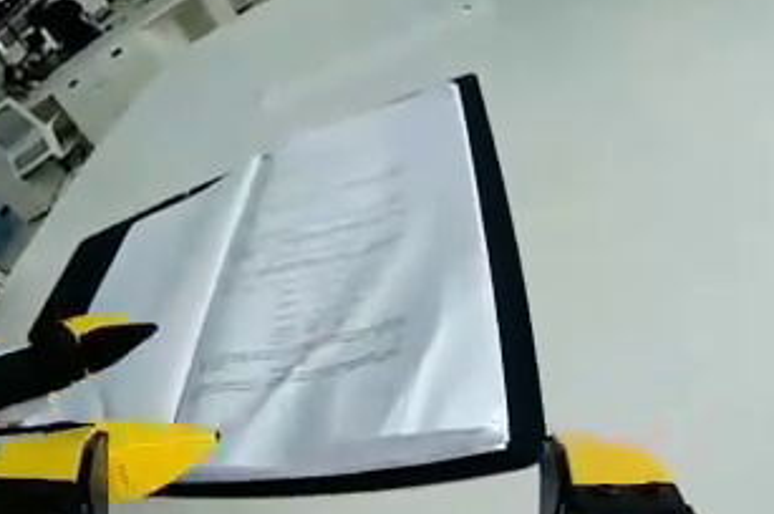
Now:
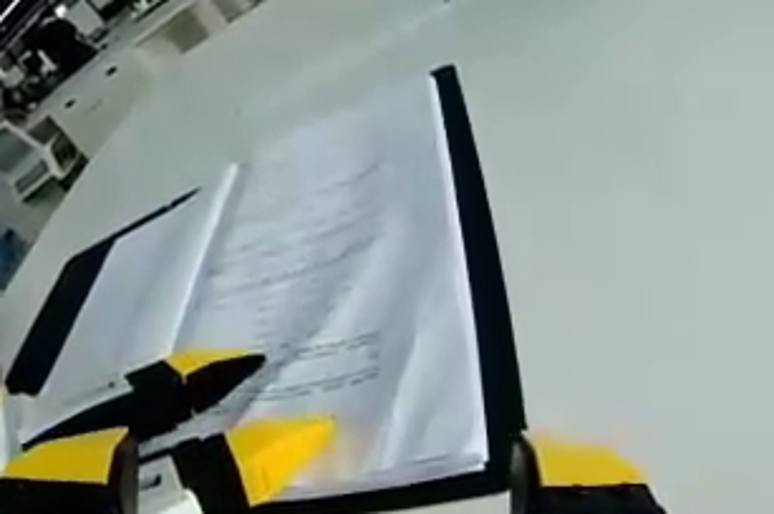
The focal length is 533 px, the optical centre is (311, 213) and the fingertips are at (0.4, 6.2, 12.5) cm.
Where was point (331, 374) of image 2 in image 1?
[357, 356]
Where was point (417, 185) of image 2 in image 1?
[442, 186]
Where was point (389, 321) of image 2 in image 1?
[414, 309]
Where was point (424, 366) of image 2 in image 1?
[446, 350]
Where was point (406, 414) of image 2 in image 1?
[431, 395]
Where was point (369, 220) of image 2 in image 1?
[395, 217]
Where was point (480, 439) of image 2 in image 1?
[501, 421]
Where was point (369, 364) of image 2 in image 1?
[393, 347]
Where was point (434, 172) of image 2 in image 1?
[458, 175]
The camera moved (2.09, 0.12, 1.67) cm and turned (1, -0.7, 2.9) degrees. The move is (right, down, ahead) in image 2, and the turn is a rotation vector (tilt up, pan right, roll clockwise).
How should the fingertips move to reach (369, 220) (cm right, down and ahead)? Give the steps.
Match in image 1: (395, 217)
Lens distortion: small
Without the rotation = (395, 217) rotated by (-1, 0.7, -2.9) degrees = (402, 222)
Disparity in x = 402 - 369 = 33 px
Pixels from centre = 402 - 311 = 91 px
Depth = (focal length * move right - pixels from centre * move ahead) / disparity = (533 * 2.09 - 91 * 1.67) / 33 = (1113.97 - 151.97) / 33 = 962 / 33 = 29.2 cm
Right of the camera = (x - centre x) * depth / focal length = (369 - 311) * 29.2 / 533 = 3.2 cm
Down from the camera = (y - centre y) * depth / focal length = (220 - 213) * 29.2 / 533 = 0.4 cm
Offset = (right, down, depth) - fingertips = (3.2, 0.4, 29.2) - (0.4, 6.2, 12.5) = (2.8, -5.8, 16.7) cm
Between the fingers? no
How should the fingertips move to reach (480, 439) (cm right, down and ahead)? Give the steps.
Match in image 1: (501, 421)
Lens distortion: too large to triangulate
Estimated depth ≈ 16.8 cm
Right of the camera ≈ 5.9 cm
Down from the camera ≈ 7.9 cm
Offset = (right, down, depth) - fingertips = (5.9, 7.9, 16.8) - (0.4, 6.2, 12.5) = (5.5, 1.7, 4.3) cm
Between the fingers? no
